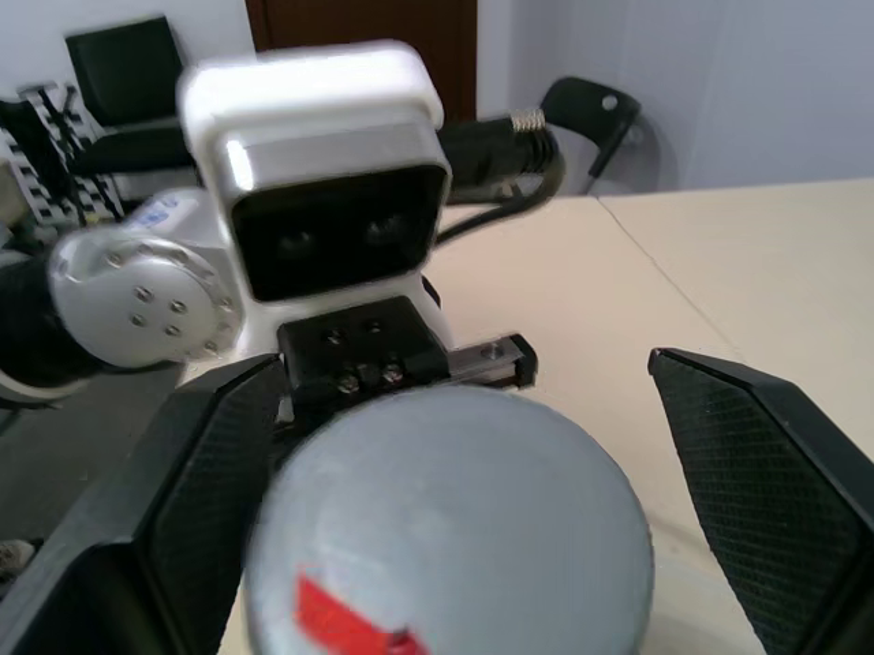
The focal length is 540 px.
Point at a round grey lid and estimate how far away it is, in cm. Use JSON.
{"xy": [459, 515], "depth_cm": 6.7}
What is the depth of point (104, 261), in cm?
19.5
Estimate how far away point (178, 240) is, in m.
0.20
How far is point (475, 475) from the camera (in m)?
0.07
